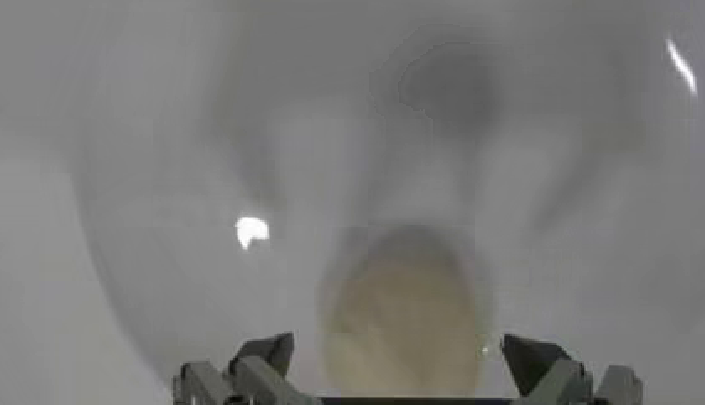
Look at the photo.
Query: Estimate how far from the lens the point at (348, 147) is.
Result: 10.7 in
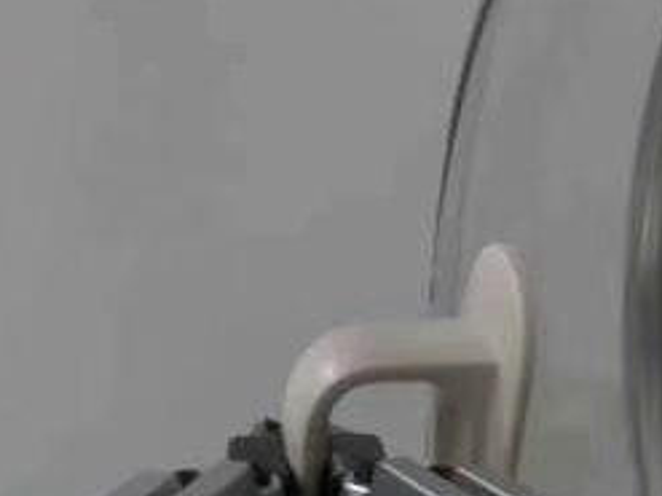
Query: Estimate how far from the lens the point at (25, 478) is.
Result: 20.9 in
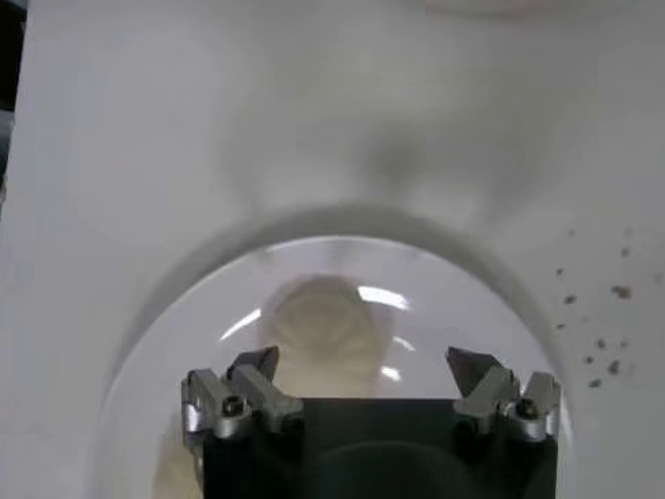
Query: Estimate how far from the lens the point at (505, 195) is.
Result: 12.9 in
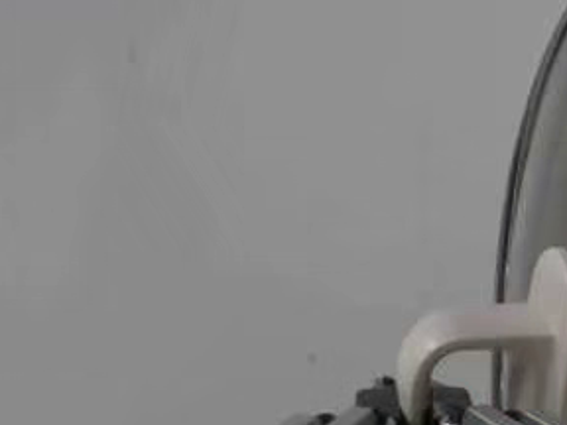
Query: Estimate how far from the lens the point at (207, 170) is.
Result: 19.8 in
